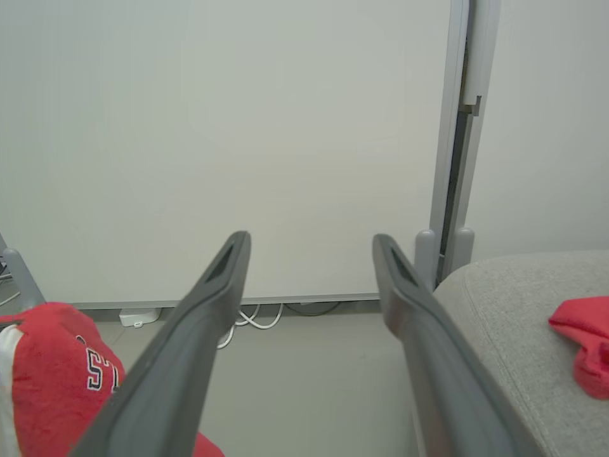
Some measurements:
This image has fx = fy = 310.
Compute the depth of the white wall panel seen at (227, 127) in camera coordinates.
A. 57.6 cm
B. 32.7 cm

A.

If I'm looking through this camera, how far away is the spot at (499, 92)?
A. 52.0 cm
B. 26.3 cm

A.

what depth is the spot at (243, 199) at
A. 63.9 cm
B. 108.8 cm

A.

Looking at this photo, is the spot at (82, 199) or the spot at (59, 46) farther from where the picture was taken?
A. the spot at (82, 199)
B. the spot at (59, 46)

A.

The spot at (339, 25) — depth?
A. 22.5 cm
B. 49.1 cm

B.

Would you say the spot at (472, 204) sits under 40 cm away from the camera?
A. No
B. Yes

A.

